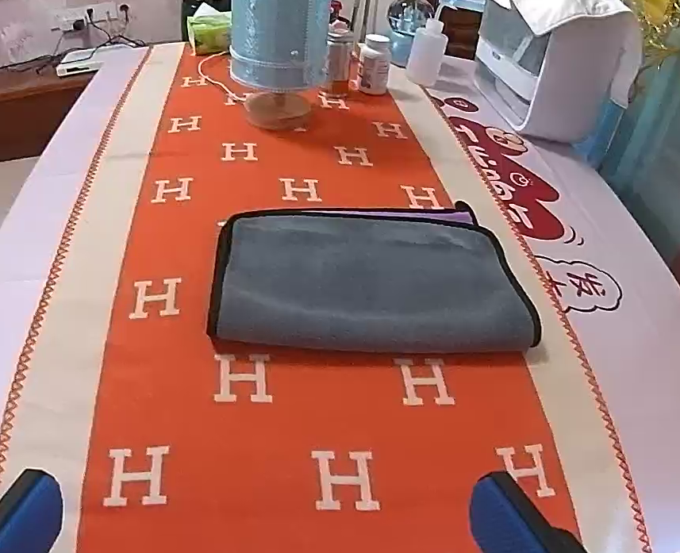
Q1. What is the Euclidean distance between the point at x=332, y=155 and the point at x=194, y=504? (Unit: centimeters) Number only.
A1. 47.5

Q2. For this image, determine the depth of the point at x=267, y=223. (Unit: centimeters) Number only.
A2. 50.2

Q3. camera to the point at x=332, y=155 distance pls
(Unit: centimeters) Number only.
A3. 63.9

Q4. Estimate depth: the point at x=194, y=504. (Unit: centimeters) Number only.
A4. 29.6

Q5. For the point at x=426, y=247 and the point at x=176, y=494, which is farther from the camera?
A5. point at x=426, y=247

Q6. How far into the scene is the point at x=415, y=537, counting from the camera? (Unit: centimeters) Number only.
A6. 30.2

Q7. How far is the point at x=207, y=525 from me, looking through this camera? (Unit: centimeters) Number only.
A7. 28.7

